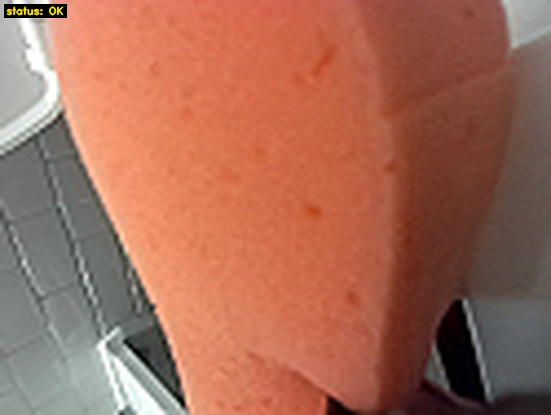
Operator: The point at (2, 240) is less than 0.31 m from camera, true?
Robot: no
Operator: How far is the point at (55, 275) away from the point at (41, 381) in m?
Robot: 0.230 m
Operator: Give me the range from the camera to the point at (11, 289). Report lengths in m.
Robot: 0.686 m
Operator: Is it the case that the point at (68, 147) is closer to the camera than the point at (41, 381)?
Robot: yes
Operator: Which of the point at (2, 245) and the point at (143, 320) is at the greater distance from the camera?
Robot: the point at (143, 320)
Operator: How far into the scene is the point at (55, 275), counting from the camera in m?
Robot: 0.729 m
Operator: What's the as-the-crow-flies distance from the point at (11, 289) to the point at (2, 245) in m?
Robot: 0.085 m
